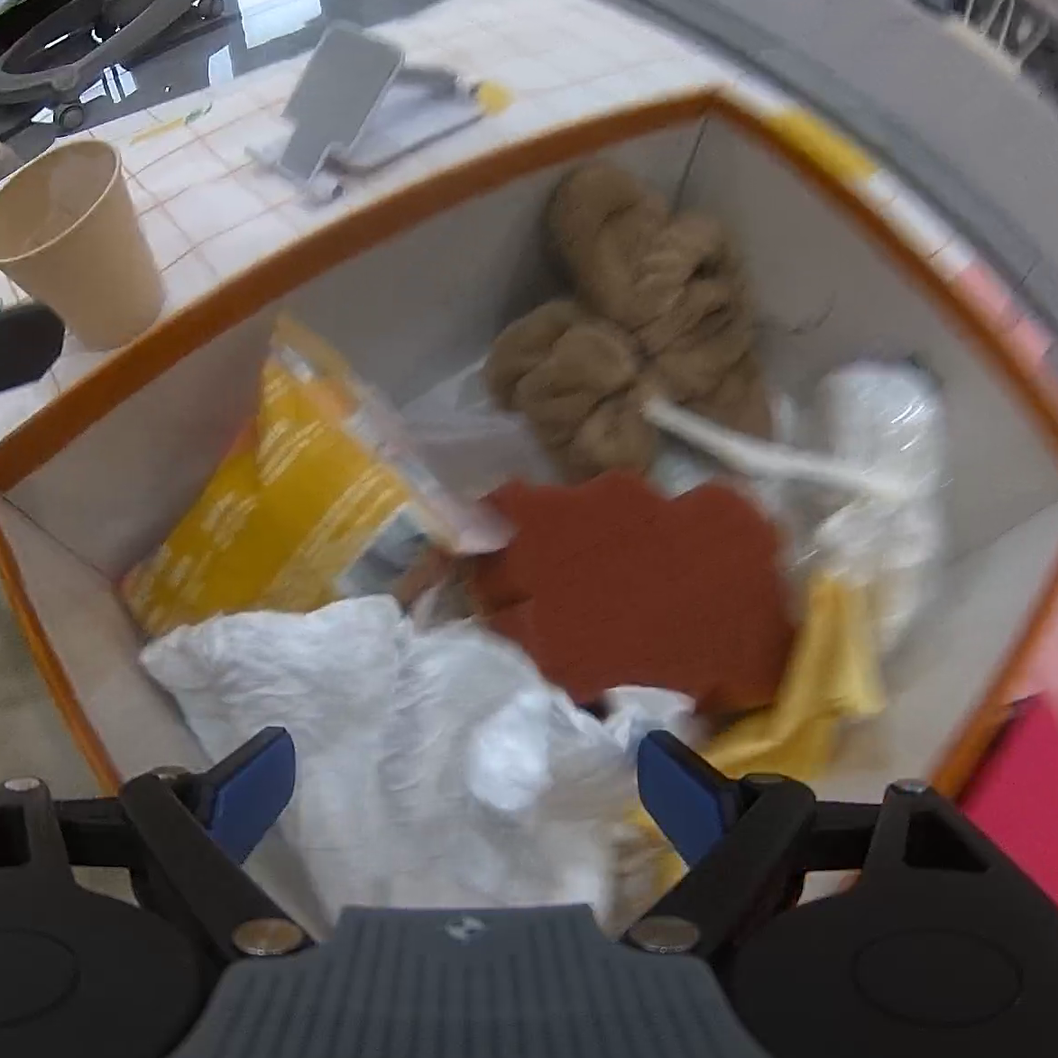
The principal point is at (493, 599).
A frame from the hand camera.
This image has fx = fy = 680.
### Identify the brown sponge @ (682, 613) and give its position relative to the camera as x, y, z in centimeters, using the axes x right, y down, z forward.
(6.5, 1.0, 19.9)

